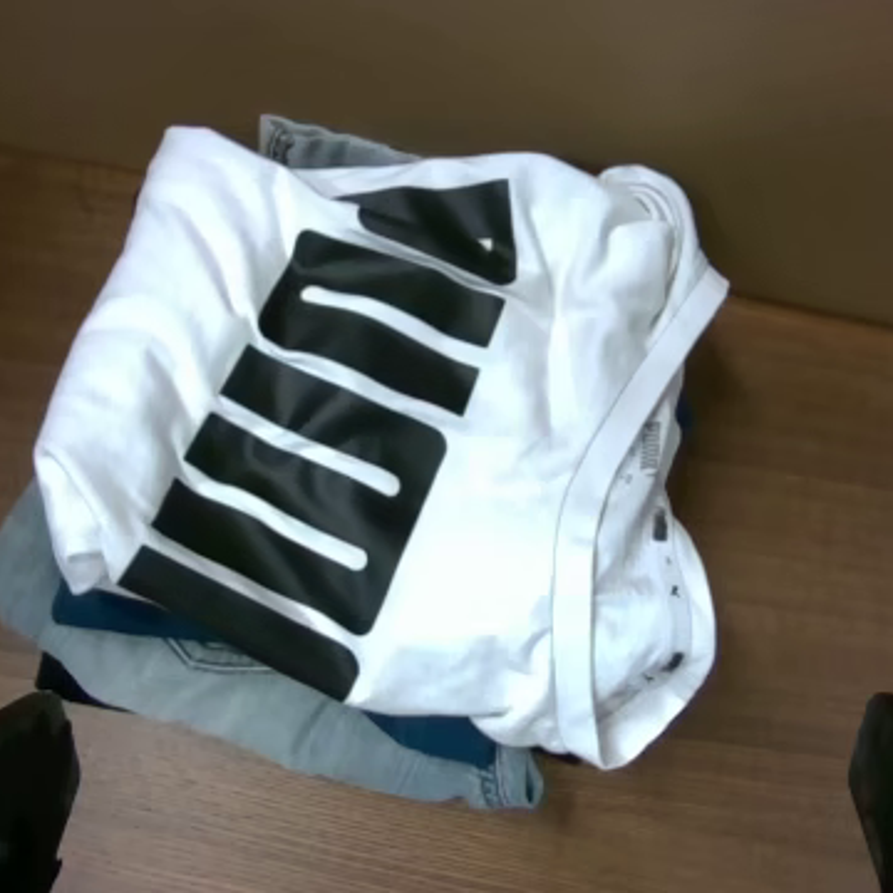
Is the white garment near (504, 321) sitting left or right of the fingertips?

Right.

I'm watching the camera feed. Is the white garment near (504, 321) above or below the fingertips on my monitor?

Above.

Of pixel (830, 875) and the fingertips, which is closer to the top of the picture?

The fingertips.

